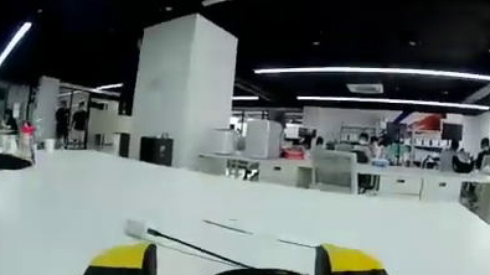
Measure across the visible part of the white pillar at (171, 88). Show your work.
Actual size: about 147.0 cm
Edges: (135, 84), (231, 95)
Size in the image = sqrt((231 - 135)^2 + (95 - 84)^2) = 97 px
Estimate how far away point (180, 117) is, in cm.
326.0
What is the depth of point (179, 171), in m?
1.392
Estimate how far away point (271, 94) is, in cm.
547.7
